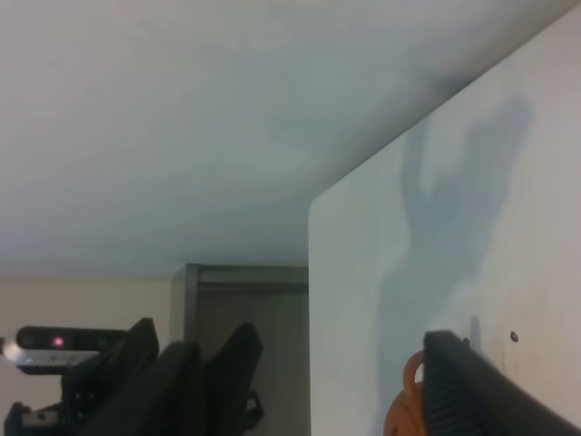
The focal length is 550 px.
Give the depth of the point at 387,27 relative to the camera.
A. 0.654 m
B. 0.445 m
B
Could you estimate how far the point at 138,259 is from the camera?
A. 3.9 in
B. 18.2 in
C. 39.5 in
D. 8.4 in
C
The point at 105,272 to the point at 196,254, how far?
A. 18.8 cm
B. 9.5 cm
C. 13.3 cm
A
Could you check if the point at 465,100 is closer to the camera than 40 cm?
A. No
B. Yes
A
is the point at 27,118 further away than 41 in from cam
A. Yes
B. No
B
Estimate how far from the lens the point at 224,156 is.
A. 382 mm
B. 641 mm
B
